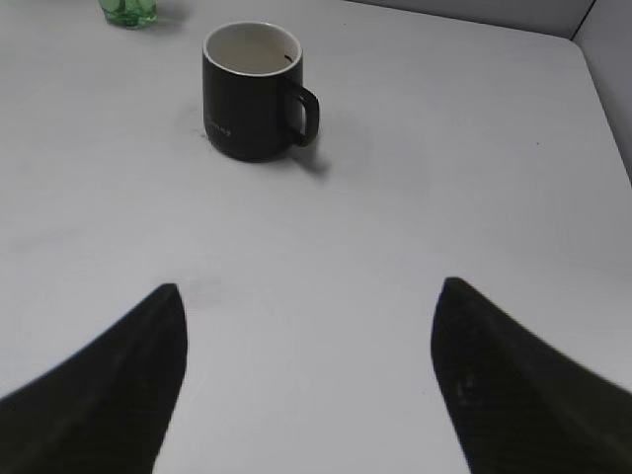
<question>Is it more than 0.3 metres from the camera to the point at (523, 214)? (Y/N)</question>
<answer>Y.</answer>
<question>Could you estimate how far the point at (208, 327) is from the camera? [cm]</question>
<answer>33.1</answer>
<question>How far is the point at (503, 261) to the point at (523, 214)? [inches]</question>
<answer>2.3</answer>
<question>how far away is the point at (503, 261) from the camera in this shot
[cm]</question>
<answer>39.1</answer>
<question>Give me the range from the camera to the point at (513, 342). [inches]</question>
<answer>3.5</answer>
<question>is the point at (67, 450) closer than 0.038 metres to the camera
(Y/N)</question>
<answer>N.</answer>
